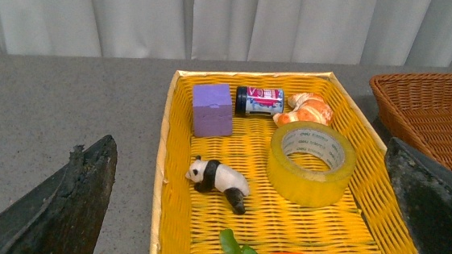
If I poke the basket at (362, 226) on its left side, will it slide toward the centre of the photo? no
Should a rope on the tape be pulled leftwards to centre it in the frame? yes
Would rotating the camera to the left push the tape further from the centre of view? yes
